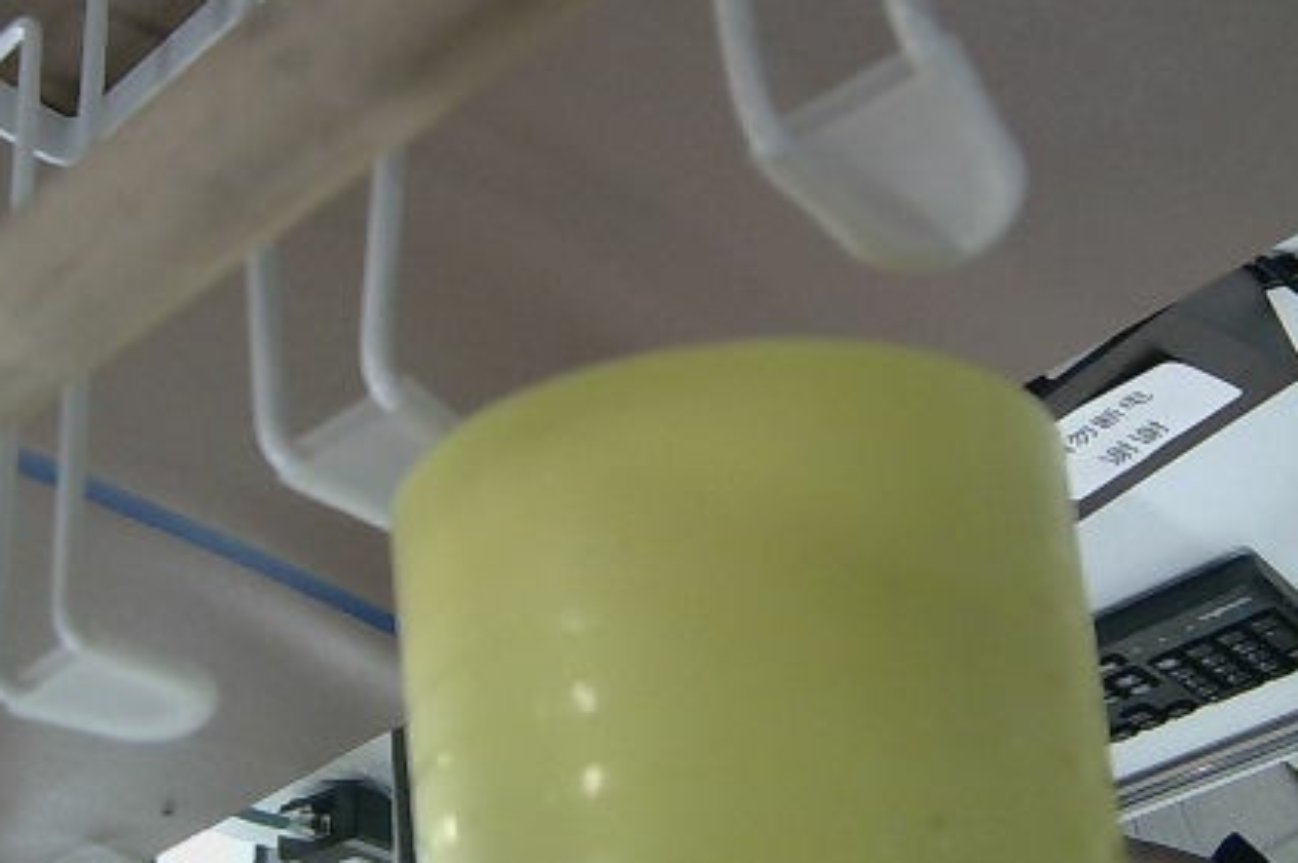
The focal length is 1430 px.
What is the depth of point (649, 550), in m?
0.103
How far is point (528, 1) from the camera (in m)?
0.089
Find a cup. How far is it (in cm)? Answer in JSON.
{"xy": [766, 818], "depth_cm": 9.7}
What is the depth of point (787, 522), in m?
0.103
